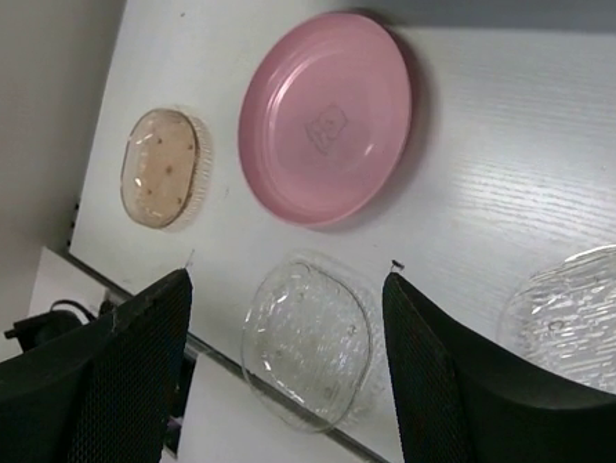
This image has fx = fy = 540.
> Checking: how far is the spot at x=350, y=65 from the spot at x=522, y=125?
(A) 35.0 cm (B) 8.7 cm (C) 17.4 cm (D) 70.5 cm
C
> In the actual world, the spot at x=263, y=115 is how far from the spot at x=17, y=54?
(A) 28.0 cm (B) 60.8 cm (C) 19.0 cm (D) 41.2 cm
D
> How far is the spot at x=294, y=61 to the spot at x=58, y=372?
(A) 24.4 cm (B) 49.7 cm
B
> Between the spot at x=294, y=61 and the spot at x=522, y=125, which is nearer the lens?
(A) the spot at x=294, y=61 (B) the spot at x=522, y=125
B
